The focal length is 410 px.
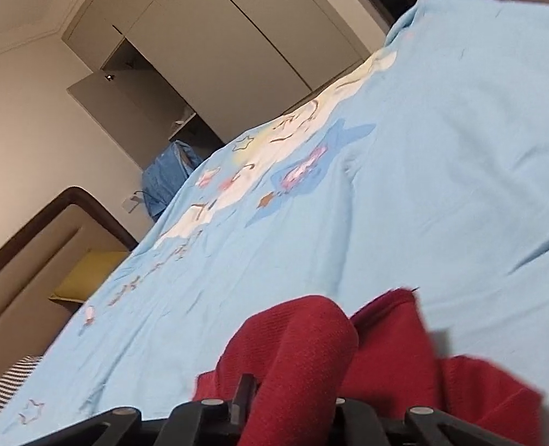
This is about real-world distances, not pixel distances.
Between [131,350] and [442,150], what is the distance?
557mm

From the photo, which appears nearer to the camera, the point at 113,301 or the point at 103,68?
the point at 113,301

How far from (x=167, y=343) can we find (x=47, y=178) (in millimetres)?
2355

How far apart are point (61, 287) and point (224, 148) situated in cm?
110.5

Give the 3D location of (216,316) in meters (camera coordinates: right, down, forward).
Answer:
(-0.073, 0.115, 0.484)

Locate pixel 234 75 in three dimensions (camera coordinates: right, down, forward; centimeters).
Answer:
(-29.1, -109.7, 282.5)

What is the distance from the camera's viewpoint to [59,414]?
642mm

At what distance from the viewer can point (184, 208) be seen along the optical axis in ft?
4.895

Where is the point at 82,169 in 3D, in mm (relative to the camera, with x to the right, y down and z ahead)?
(-1360, -419, 2629)

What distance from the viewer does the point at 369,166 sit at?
19.27 inches

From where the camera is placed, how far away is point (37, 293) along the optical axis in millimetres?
1801

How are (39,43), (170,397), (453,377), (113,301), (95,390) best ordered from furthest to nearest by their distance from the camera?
(39,43), (113,301), (95,390), (170,397), (453,377)

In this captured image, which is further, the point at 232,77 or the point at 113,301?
the point at 232,77

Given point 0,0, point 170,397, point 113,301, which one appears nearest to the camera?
point 170,397

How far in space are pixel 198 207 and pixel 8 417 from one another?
0.894 metres

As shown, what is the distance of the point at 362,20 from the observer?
240.8cm

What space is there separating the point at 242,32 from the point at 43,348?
2.361 m

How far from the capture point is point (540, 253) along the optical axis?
20.2 centimetres

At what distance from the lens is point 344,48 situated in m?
2.534

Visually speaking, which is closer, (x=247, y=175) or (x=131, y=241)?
(x=247, y=175)

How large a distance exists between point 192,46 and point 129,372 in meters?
2.741

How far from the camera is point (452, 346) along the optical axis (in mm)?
204

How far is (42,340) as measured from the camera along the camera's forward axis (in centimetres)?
169.6
